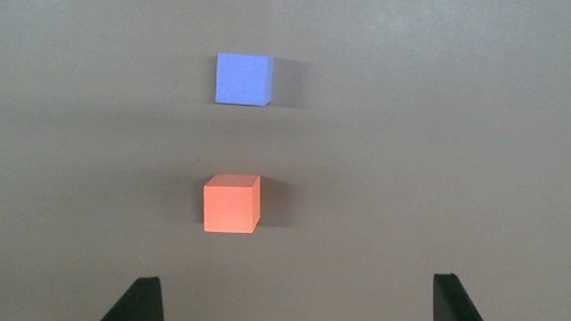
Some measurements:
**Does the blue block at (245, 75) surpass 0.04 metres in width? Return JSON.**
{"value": true}

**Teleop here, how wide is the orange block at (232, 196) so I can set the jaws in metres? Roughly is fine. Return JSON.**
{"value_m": 0.07}

